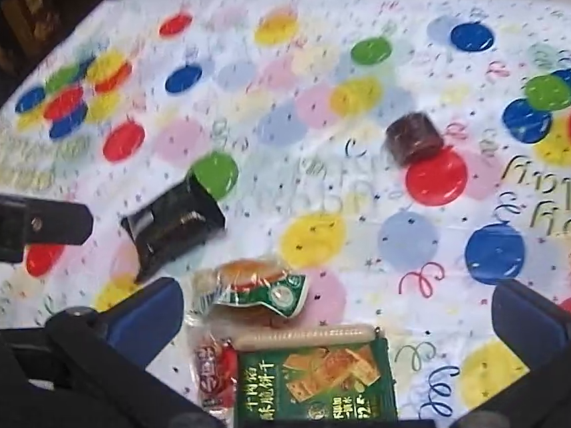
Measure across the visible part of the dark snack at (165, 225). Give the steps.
Physical size ≈ 4.1 cm
Endpoints: (151, 203), (184, 254)
Apparent size = √((184 − 151)² + (254 − 203)²) = 61 px
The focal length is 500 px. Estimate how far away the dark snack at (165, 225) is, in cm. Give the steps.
Distance from the camera = focal length × physical size ÷ apparent size = 500 × 4.1 ÷ 61 = 33.6 cm
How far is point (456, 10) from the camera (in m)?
0.489
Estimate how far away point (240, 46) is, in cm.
48.2
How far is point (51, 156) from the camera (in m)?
0.405
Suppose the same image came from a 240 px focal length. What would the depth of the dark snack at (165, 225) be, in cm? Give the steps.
Distance from the camera = focal length × physical size ÷ apparent size = 240 × 4.1 ÷ 61 = 16.1 cm
